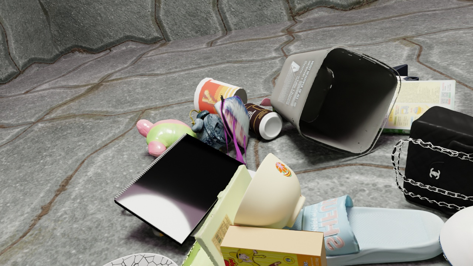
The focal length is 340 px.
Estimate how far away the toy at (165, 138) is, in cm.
89.3
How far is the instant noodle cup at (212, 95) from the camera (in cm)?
103.0
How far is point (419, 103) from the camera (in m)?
0.76
